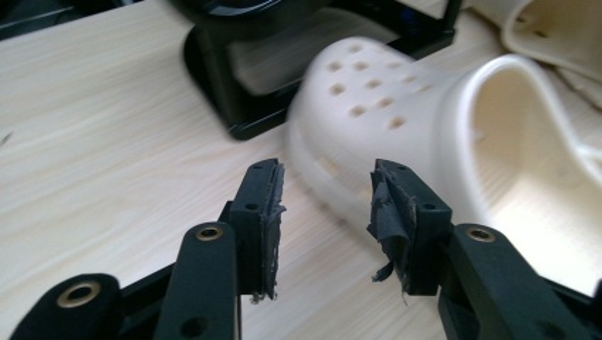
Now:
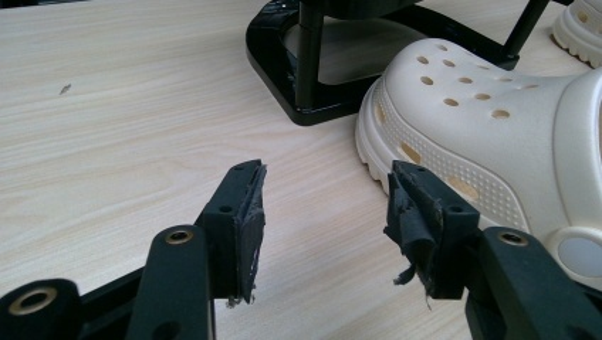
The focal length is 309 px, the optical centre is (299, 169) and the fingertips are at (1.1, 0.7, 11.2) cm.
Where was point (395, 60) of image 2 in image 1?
[307, 71]
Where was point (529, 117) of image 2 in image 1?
[417, 125]
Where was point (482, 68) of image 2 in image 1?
[390, 67]
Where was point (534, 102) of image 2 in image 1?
[423, 108]
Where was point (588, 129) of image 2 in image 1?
[460, 136]
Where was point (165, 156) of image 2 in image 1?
[107, 196]
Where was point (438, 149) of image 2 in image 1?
[351, 159]
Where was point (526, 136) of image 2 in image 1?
[414, 146]
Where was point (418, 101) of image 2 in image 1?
[326, 114]
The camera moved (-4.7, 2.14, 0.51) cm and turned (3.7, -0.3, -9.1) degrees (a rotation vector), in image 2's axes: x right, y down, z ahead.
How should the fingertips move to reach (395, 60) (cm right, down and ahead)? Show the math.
Match in image 1: (307, 71)
Lens distortion: small
With the camera's turn undone = (307, 71) rotated by (-3.7, 0.3, 9.1) degrees = (322, 95)
Disparity in x = 322 - 395 = -73 px
Pixels from centre = 322 - 299 = 23 px
Depth = (focal length · move right - pixels from centre · move ahead) / disparity = (309 · (-4.7) - 23 · 0.51) / (-73) = (-1452.3 - 11.73) / (-73) = -1464.03 / (-73) = 20.1 cm
Right of the camera = (x - centre x) · depth / focal length = (395 - 299) · 20.1 / 309 = 6.2 cm
Down from the camera = (y - centre y) · depth / focal length = (60 - 169) · 20.1 / 309 = -7.1 cm
Offset = (right, down, depth) - fingertips = (6.2, -7.1, 20.1) - (1.1, 0.7, 11.2) = (5.1, -7.8, 8.9) cm
Would closing now pinch that exact spot? no
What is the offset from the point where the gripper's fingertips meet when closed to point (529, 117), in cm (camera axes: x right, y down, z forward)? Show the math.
Match in image 1: (417, 125)
Lens distortion: small
With the camera's turn undone = (417, 125) rotated by (-3.7, 0.3, 9.1) degrees = (422, 164)
Disparity in x = 422 - 529 = -107 px
Pixels from centre = 422 - 299 = 123 px
Depth = (focal length · move right - pixels from centre · move ahead) / disparity = (309 · (-4.7) - 123 · 0.51) / (-107) = (-1452.3 - 62.73) / (-107) = -1515.03 / (-107) = 14.2 cm
Right of the camera ≈ 10.8 cm
Down from the camera ≈ -2.4 cm
Offset = (right, down, depth) - fingertips = (10.8, -2.4, 14.2) - (1.1, 0.7, 11.2) = (9.7, -3.1, 3.0) cm
Would closing now pinch that exact spot? no
